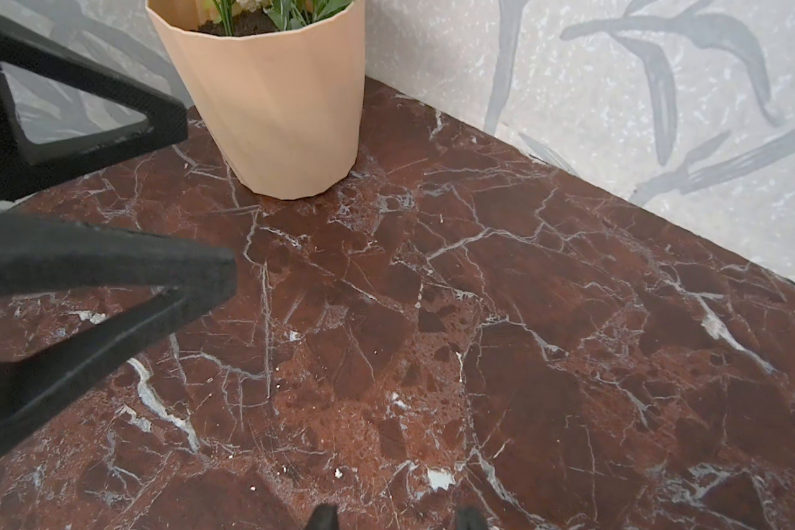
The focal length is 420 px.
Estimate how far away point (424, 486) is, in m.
0.322
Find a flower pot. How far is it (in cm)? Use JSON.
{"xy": [277, 87], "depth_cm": 36.3}
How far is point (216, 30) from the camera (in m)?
0.440
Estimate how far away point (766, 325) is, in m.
0.397
